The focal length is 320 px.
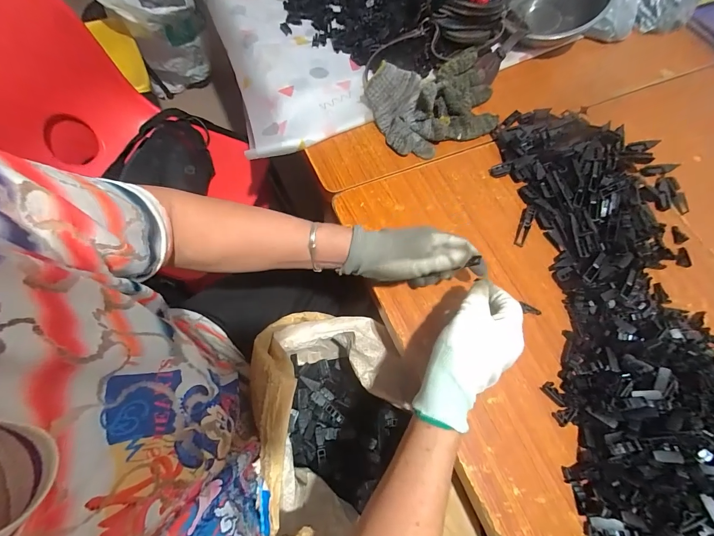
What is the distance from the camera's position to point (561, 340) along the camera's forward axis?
0.421m

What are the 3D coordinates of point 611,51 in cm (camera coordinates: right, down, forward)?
(52.5, -44.7, 67.1)

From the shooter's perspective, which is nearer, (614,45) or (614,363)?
(614,363)

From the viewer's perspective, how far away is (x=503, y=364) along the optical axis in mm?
314

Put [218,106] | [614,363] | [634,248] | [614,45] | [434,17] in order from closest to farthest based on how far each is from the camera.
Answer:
1. [614,363]
2. [634,248]
3. [434,17]
4. [614,45]
5. [218,106]

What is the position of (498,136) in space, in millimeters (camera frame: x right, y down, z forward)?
(236, -220, 544)

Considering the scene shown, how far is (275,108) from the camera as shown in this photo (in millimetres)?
541

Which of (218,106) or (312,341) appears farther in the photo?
(218,106)

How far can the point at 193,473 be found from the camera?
22.1 centimetres

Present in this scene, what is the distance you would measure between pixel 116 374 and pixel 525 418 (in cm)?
41.1

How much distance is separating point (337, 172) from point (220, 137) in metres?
0.408

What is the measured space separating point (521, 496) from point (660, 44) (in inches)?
35.97

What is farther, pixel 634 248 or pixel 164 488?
pixel 634 248

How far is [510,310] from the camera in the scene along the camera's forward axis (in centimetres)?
33.6

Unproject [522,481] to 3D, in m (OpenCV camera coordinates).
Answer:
(0.182, 0.235, 0.358)

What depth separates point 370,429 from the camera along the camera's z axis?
54.0cm

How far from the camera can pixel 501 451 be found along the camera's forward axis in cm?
36.8

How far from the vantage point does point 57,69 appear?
546 millimetres

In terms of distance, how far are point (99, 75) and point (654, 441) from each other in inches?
37.94

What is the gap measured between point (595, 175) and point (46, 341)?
2.108 ft

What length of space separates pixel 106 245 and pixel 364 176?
0.346 m

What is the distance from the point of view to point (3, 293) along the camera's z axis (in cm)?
16.7

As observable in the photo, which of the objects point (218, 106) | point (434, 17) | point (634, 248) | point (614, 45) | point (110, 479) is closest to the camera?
point (110, 479)
